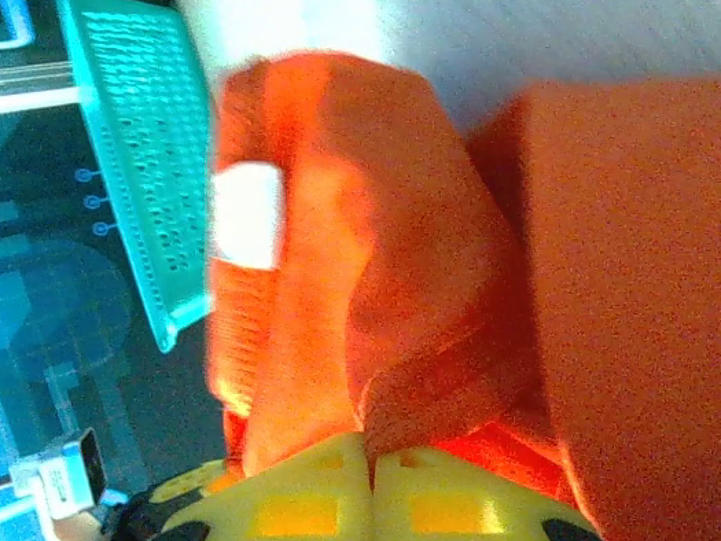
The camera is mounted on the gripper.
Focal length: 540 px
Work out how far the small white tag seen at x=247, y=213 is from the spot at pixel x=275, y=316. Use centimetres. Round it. 3 centimetres
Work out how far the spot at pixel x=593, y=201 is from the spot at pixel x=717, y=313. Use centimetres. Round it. 3 centimetres
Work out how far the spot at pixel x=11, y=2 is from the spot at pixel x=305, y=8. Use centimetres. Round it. 39 centimetres
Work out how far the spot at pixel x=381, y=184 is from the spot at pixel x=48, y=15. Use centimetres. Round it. 59 centimetres
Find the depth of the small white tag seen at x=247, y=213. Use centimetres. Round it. 14 centimetres
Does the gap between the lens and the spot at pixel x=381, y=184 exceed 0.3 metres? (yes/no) no
